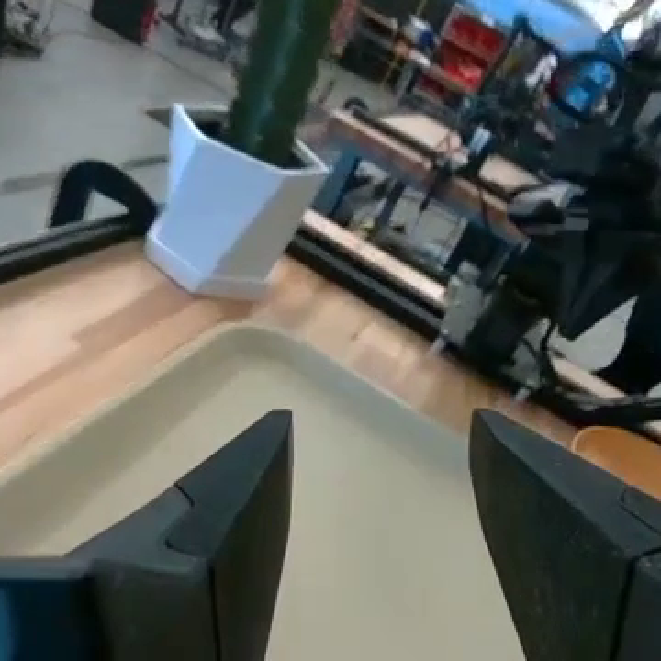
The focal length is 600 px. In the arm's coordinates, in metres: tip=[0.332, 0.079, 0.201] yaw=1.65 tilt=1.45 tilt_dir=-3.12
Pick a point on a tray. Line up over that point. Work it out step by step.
Tray: pixel (390, 595)
Spot straight below the gripper: below the image
Error right in the image ≈ 0.119 m
Error up in the image ≈ 0.156 m
Image right, in the arm's axes = (cos(yaw), sin(yaw)) = (cos(1.65), sin(1.65)) = (-0.079, 0.997)
Image up, in the arm's axes = (-sin(yaw), cos(yaw)) = (-0.997, -0.079)
Move = error right · image right + error up · image up = 0.119 · (-0.079, 0.997) + 0.156 · (-0.997, -0.079) = (-0.165, 0.106) m
New position = tip + move = (0.332, 0.079) + (-0.165, 0.106) = (0.167, 0.185) m
Distance to move = √((-0.165)² + 0.106²) = 0.196 m
Lined up to begin with (within 0.02 m)? 0.196 ≥ 0.02, so no
